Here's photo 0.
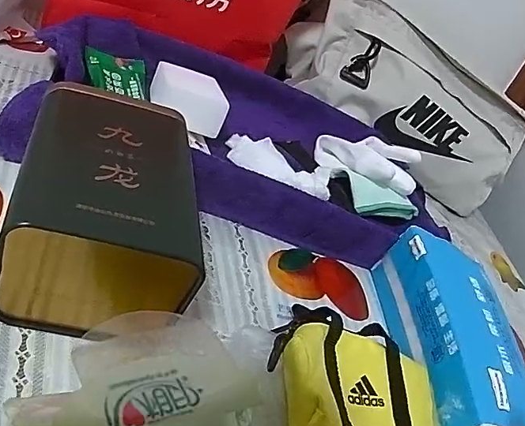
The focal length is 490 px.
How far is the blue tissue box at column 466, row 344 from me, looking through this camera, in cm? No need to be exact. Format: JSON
{"result_cm": 27}

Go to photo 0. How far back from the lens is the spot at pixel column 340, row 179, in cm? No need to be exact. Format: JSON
{"result_cm": 44}

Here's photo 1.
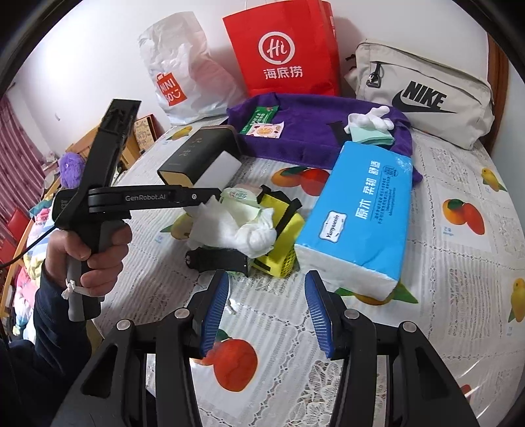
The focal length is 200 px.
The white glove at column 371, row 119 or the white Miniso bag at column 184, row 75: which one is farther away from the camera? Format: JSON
{"result": "white Miniso bag"}

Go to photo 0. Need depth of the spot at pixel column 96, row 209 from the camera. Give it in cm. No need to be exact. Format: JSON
{"result_cm": 18}

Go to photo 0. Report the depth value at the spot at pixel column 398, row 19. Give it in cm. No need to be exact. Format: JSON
{"result_cm": 52}

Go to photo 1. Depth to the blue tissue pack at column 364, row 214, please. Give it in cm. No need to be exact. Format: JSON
{"result_cm": 15}

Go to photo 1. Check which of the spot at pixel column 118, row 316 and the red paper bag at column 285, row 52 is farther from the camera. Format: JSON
{"result": "red paper bag at column 285, row 52"}

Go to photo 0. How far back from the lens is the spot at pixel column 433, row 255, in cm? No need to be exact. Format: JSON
{"result_cm": 32}

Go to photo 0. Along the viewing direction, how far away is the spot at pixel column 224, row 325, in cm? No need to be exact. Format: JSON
{"result_cm": 25}

